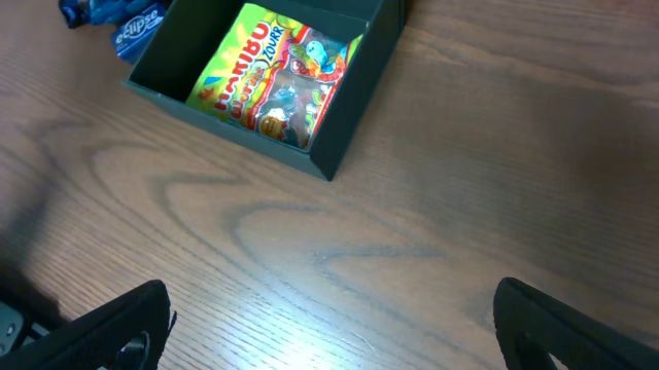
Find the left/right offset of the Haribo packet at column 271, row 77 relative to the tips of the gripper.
Left 0.058 meters.
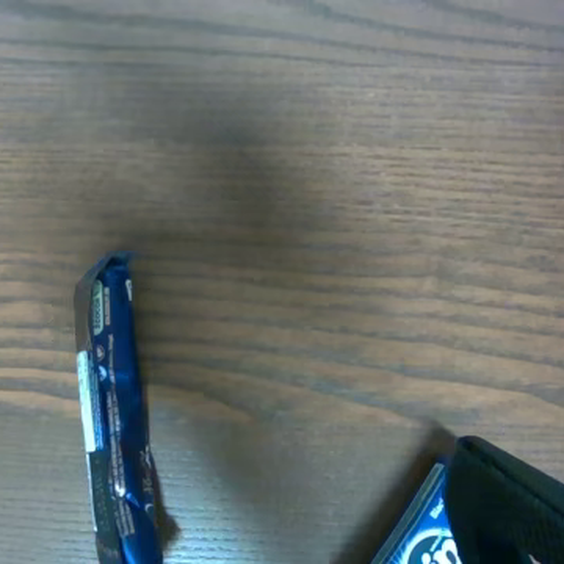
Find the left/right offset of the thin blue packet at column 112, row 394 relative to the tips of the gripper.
Left 0.039 meters.
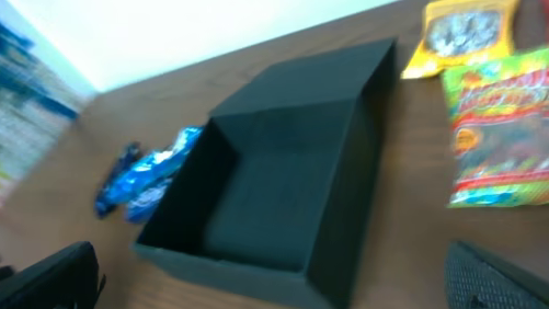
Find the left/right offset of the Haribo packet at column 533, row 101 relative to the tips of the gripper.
Right 0.240 meters.
